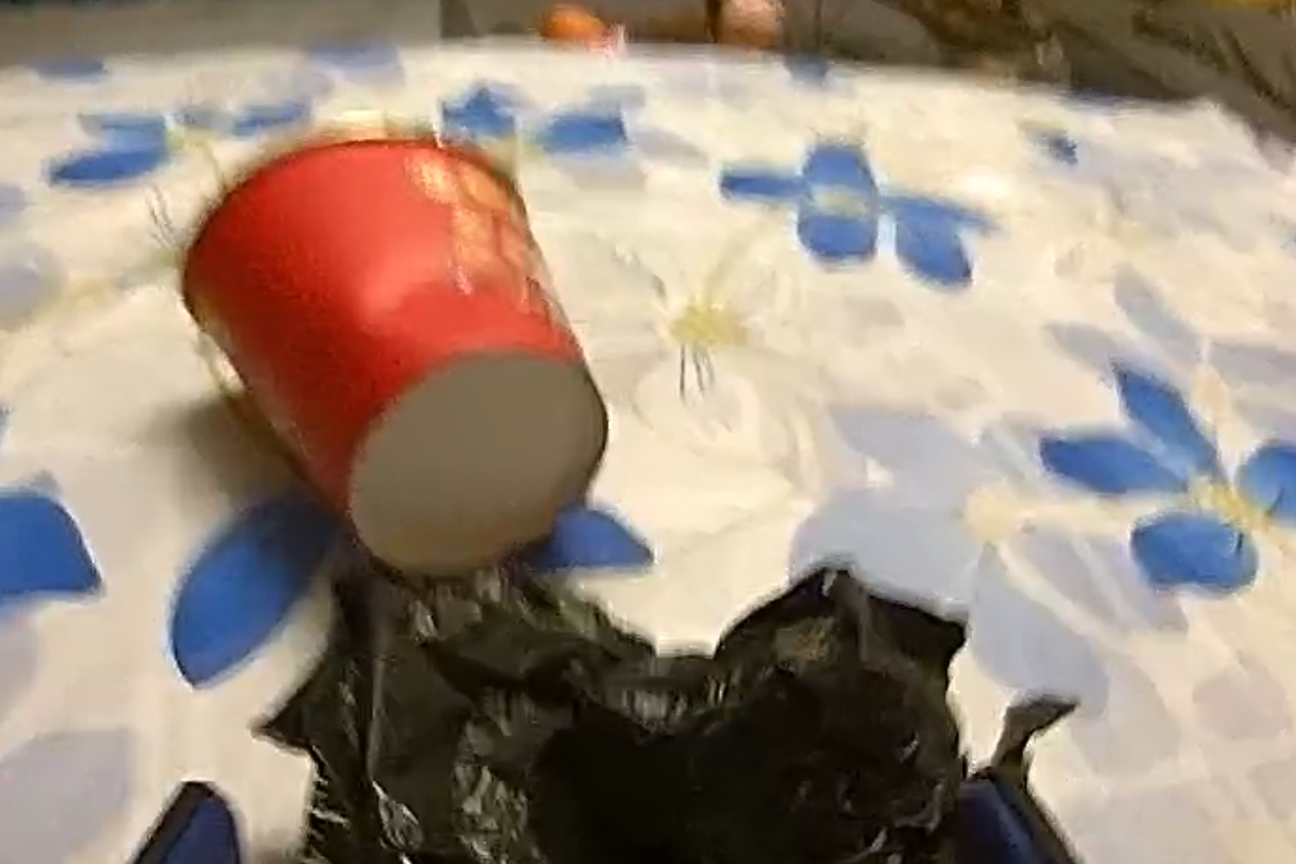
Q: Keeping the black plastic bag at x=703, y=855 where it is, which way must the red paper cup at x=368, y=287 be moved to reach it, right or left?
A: Right.
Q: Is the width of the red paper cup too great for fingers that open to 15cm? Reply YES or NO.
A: NO.
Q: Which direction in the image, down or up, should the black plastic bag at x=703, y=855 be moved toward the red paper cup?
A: Up.
